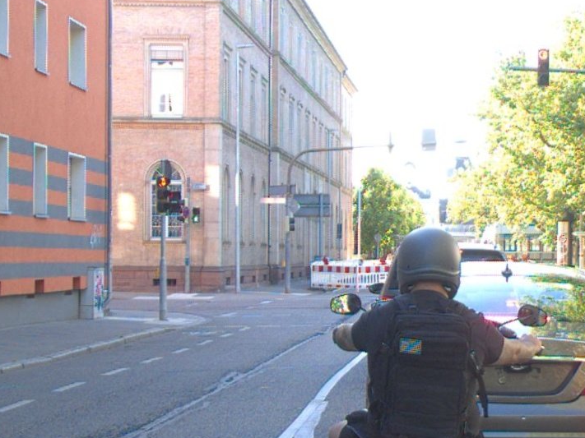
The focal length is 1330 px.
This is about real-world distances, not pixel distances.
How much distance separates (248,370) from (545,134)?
59259mm

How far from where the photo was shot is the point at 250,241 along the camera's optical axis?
55888mm

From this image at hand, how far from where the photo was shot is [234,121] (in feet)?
171

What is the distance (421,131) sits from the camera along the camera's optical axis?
2037 inches

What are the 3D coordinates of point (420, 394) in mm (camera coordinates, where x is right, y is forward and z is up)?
(465, 4858, -613)

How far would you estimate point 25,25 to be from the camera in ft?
86.7

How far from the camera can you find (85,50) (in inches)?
1203

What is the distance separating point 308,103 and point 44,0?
46.1 metres

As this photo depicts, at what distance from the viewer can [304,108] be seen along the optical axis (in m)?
71.6

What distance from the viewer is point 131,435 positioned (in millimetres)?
11798

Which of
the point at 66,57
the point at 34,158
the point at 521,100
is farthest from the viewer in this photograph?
the point at 521,100

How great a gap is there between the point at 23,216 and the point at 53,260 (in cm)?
196

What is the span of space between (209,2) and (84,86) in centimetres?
1920

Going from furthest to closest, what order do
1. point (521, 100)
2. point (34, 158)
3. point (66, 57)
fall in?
point (521, 100), point (66, 57), point (34, 158)

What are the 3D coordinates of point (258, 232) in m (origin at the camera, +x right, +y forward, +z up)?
(-1.39, 57.92, -0.56)

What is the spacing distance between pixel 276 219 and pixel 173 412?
157 feet

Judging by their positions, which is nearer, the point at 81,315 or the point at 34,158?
the point at 34,158

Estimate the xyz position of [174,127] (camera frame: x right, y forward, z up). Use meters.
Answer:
(-4.20, 49.36, 3.14)

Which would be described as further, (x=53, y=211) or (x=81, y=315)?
(x=81, y=315)

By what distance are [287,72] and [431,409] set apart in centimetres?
6075

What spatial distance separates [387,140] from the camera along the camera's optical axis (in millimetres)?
52217

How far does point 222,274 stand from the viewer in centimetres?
4897

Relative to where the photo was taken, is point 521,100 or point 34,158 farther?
point 521,100
